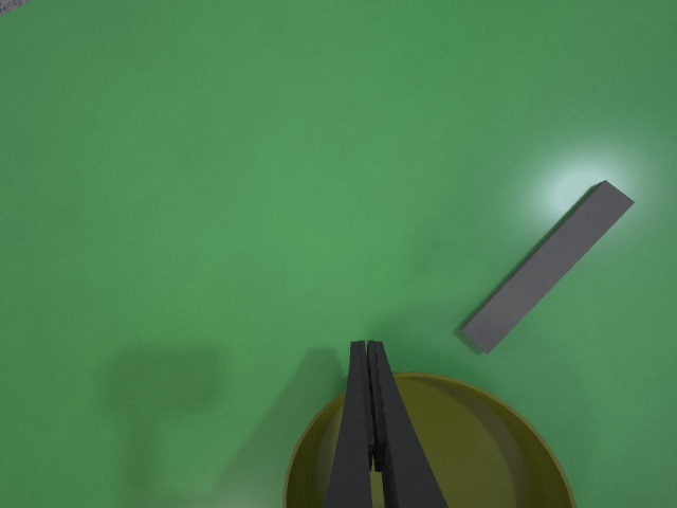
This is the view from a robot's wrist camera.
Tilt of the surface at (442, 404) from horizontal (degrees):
0
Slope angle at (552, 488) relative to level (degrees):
74
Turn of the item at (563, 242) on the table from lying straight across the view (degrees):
47
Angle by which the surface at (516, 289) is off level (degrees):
0
